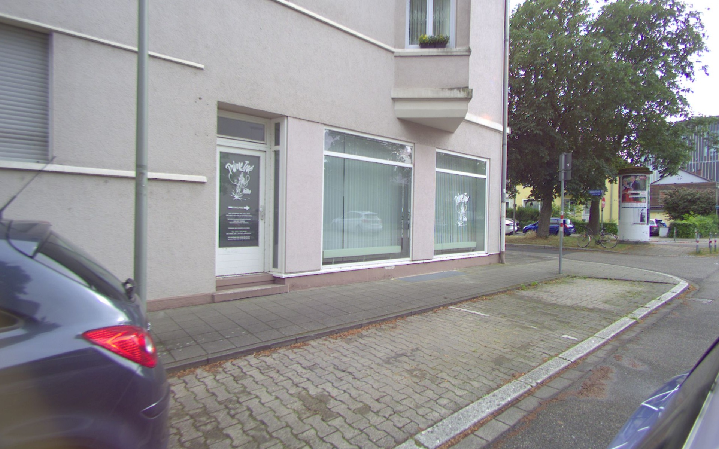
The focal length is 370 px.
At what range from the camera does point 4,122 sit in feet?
13.9

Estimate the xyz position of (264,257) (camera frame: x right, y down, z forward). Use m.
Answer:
(-1.60, 0.65, 6.61)

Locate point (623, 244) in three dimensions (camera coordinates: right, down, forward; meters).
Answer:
(13.53, 1.19, 18.69)

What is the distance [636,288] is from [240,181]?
8.32 m

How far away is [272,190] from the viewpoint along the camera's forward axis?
6607mm

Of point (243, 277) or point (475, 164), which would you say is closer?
point (243, 277)

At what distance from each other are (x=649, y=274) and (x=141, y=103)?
11653mm

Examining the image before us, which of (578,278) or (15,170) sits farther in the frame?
(578,278)

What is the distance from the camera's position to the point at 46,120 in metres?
4.49

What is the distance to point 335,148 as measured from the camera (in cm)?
745

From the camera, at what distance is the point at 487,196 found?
10684 mm

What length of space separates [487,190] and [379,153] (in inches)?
159

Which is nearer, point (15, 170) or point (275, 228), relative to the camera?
point (15, 170)

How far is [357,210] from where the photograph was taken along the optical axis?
797 cm

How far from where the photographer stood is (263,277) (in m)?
6.41

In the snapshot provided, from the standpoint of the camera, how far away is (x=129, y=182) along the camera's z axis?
493 centimetres

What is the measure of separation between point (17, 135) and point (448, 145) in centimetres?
805

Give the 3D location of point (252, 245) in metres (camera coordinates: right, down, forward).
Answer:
(-1.80, 0.43, 6.56)

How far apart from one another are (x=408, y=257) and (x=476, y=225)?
3498 millimetres

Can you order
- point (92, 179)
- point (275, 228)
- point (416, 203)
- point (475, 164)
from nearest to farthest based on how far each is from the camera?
point (92, 179), point (275, 228), point (416, 203), point (475, 164)

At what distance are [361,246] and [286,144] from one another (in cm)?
276

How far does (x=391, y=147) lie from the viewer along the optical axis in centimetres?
860

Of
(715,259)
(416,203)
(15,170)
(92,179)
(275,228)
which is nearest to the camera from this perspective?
(15,170)
